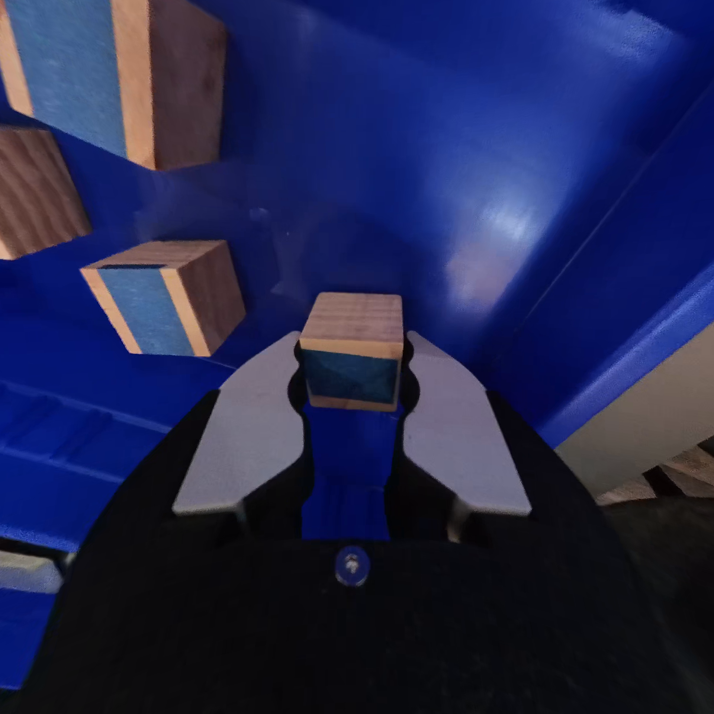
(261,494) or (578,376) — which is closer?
(261,494)

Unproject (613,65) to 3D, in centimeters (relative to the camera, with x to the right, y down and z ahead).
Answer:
(8.1, -9.2, 9.4)

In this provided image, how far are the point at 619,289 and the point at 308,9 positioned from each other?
0.448 ft

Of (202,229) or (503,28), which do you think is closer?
(503,28)

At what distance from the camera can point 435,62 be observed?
9.8cm

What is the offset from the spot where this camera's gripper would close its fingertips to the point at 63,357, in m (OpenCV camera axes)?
(-0.150, 0.010, 0.011)

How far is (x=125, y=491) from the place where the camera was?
0.064m

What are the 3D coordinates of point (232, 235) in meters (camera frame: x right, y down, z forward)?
(-0.058, -0.056, 0.139)

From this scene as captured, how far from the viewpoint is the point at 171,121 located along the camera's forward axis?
88 millimetres

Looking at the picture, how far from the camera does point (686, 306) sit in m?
0.085

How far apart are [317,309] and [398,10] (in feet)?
0.322

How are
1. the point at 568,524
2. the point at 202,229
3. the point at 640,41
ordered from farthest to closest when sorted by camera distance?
the point at 202,229
the point at 640,41
the point at 568,524

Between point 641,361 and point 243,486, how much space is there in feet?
0.405

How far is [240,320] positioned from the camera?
156 mm

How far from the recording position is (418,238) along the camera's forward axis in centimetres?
13.0

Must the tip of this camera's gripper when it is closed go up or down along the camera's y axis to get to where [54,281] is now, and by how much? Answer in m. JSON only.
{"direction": "up", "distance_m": 0.032}

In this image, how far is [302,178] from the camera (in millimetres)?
122

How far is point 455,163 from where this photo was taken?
113mm

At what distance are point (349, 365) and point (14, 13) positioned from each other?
0.126 metres

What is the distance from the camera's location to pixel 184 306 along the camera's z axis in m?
0.117

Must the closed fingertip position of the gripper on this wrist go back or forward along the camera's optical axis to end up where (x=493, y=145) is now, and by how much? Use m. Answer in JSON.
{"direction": "back", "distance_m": 0.034}

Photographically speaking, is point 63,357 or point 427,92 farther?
point 63,357

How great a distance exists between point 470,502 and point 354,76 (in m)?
0.134

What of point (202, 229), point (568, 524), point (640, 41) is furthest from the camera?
point (202, 229)

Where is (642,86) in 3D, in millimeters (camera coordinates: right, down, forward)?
(91, -86, 96)

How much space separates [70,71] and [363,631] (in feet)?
0.458

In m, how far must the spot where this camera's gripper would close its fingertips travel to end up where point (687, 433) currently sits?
0.210
